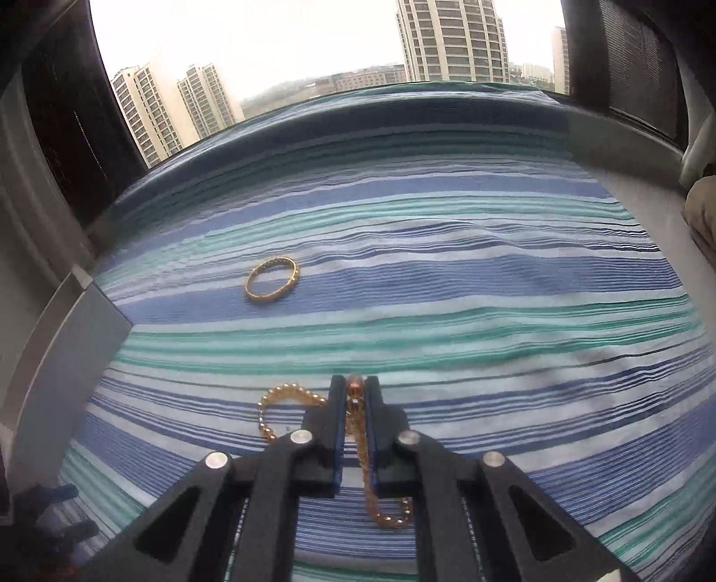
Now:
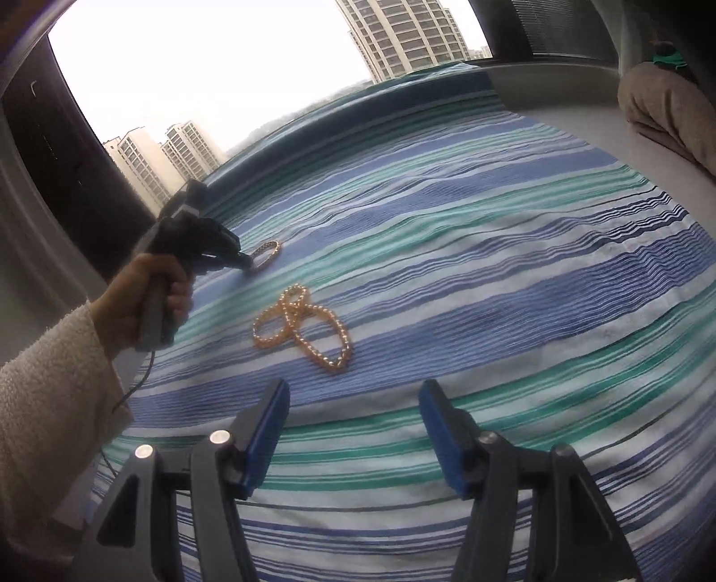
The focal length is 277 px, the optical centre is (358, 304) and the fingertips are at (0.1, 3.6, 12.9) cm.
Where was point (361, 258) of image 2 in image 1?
[418, 352]
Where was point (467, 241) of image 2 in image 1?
[549, 376]
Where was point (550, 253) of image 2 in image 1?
[617, 413]
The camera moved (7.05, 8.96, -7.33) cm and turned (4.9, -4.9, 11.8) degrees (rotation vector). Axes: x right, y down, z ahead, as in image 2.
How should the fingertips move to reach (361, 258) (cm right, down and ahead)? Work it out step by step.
Match in image 1: (418, 352)
Lens distortion: small
Corrected for the turn = (418, 352) rotated by (-4.9, 4.9, -11.8) degrees = (456, 362)
Disparity in y = 362 - 258 = 104 px
Pixels from centre = 362 - 304 = 58 px
Depth = (focal length * move down - pixels from centre * move ahead) / disparity = (277 * 8.96 - 58 * (-7.33)) / 104 = (2481.92 - (-425.14)) / 104 = 2907.06 / 104 = 28.0 cm
Right of the camera = (x - centre x) * depth / focal length = (361 - 358) * 28.0 / 277 = 0.3 cm
Down from the camera = (y - centre y) * depth / focal length = (258 - 304) * 28.0 / 277 = -4.6 cm
Offset = (right, down, depth) - fingertips = (0.3, -4.6, 28.0) - (0.1, 3.6, 12.9) = (0.2, -8.2, 15.1) cm
Between the fingers? no
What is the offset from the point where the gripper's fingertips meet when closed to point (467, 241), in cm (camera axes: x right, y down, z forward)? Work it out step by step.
Match in image 1: (549, 376)
Lens distortion: too large to triangulate
Depth ~ 22.1 cm
Right of the camera ~ 9.5 cm
Down from the camera ~ -5.4 cm
Offset = (right, down, depth) - fingertips = (9.5, -5.4, 22.1) - (0.1, 3.6, 12.9) = (9.4, -9.0, 9.2) cm
Between the fingers? no
